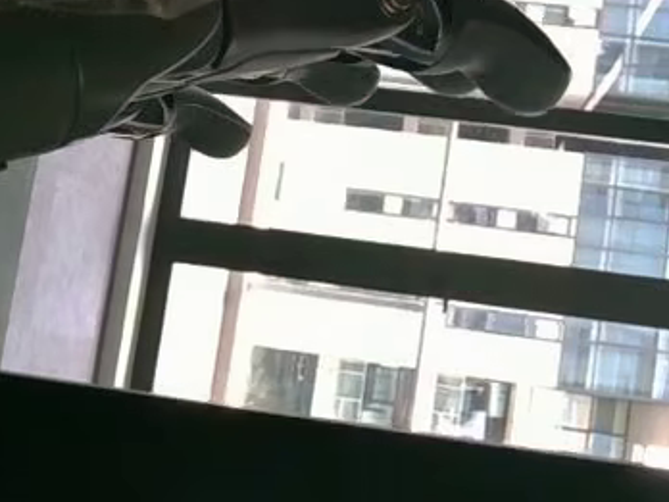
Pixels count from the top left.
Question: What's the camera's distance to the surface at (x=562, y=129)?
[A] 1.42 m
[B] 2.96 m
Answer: [B] 2.96 m

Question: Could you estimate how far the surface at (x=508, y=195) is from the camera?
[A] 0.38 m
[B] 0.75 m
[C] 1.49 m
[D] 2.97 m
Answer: [D] 2.97 m

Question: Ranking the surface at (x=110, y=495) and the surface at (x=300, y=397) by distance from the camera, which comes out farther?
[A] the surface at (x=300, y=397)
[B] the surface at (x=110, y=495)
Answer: [A] the surface at (x=300, y=397)

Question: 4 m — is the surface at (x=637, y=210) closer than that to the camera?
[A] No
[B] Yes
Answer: [B] Yes

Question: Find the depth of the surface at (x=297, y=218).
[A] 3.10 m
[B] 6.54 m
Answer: [A] 3.10 m

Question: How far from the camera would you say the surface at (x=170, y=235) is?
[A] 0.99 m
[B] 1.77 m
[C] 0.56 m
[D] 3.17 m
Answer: [D] 3.17 m

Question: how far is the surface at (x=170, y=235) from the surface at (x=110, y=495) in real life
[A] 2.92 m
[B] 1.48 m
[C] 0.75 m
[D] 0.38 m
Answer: [A] 2.92 m

